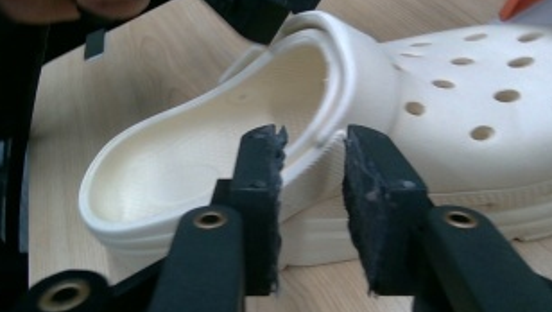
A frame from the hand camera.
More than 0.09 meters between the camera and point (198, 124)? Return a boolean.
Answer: true
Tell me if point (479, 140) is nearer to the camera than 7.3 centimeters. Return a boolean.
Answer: false
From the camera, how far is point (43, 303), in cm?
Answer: The depth is 5.8 centimeters.
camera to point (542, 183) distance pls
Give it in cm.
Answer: 14.4 centimeters from the camera.
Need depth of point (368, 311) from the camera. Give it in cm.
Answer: I'd estimate 17.7 centimeters.
